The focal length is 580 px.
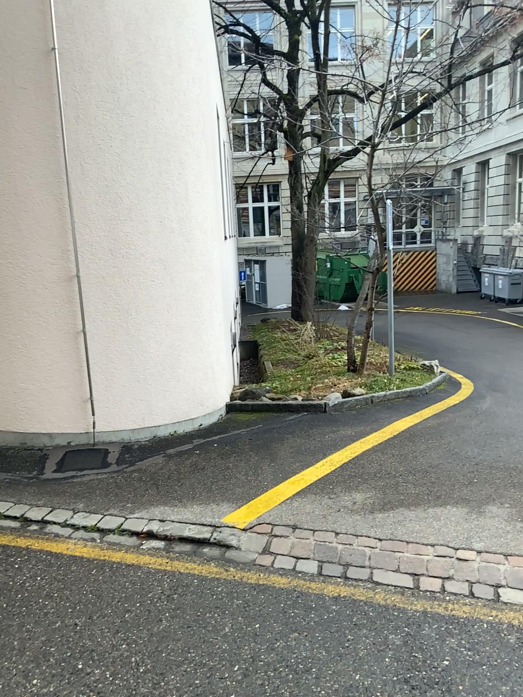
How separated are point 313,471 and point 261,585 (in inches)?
52.6

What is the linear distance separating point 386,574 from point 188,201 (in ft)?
10.6

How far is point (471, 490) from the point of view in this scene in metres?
3.58

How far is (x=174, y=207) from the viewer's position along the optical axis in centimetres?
461

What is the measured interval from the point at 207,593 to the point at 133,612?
1.07ft

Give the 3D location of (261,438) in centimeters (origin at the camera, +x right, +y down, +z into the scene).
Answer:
(1, 77, 455)

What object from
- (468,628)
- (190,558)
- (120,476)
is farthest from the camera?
(120,476)

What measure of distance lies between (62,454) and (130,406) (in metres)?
0.62

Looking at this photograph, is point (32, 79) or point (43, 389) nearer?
point (32, 79)

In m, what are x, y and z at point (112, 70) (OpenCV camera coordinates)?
(-1.05, -1.90, 4.09)

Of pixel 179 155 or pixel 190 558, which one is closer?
pixel 190 558

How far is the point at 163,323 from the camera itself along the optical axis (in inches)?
182

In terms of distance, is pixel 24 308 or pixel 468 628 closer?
pixel 468 628

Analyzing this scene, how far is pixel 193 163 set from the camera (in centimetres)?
475

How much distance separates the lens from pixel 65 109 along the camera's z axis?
13.0ft

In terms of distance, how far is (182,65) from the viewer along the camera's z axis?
4.53m

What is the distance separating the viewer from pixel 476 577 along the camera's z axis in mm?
2648

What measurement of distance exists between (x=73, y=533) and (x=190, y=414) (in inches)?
73.5

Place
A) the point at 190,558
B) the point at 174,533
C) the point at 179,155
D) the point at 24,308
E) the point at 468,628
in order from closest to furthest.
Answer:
the point at 468,628, the point at 190,558, the point at 174,533, the point at 24,308, the point at 179,155

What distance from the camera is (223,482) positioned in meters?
3.74

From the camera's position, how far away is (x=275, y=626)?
2354 mm

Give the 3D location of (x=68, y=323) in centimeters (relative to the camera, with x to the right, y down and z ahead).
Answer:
(-140, -12, 422)

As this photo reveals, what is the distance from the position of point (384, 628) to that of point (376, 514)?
3.17 feet
